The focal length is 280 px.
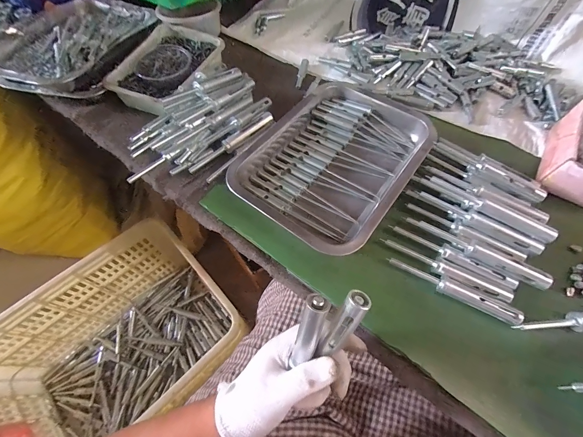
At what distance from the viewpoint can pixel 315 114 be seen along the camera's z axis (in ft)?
1.370

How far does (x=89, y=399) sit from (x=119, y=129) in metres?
0.768

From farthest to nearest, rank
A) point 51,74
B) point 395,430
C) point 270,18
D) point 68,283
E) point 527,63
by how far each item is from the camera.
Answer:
point 68,283 > point 270,18 > point 527,63 > point 51,74 > point 395,430

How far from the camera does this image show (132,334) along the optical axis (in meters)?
0.822

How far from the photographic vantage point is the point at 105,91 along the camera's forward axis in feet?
1.430

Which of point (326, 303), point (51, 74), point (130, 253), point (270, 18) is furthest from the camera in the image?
point (130, 253)

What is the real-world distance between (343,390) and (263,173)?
0.839 feet

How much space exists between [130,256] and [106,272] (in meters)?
0.065

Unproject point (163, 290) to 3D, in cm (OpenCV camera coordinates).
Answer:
(-40.4, 22.9, 88.8)

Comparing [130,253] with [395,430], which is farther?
[130,253]

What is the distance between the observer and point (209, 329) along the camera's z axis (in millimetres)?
835

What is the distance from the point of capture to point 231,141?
0.388 meters

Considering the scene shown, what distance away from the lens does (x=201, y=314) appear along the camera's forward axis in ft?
2.802

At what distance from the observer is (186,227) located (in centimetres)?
88.3

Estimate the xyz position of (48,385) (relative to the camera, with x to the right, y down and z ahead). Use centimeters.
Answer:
(-67.3, 46.2, 78.0)

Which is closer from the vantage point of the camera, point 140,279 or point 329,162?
point 329,162

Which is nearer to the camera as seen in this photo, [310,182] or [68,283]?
[310,182]

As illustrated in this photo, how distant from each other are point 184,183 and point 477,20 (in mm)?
598

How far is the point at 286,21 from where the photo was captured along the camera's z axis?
57.1 centimetres

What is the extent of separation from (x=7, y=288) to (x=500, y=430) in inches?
58.55

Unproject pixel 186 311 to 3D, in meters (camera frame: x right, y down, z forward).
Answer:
(-0.319, 0.284, 0.855)

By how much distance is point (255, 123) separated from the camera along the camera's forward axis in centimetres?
39.9

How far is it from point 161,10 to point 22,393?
3.209 feet
